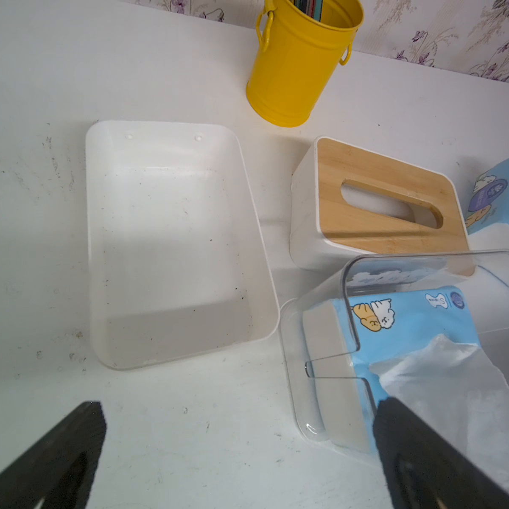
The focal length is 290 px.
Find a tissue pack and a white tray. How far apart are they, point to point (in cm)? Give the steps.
Tissue pack: pixel (507, 209), depth ≈ 33.0 cm
White tray: pixel (183, 287), depth ≈ 25.3 cm
Offset across the image ≈ 36.9 cm
Depth offset = 33.0 - 25.3 = 7.7 cm
Distance = √(offset across the image² + depth offset²) = √(36.9² + 7.7²) = 37.7 cm
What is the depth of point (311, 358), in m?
0.252
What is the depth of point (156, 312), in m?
0.239
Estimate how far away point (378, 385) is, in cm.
19.5
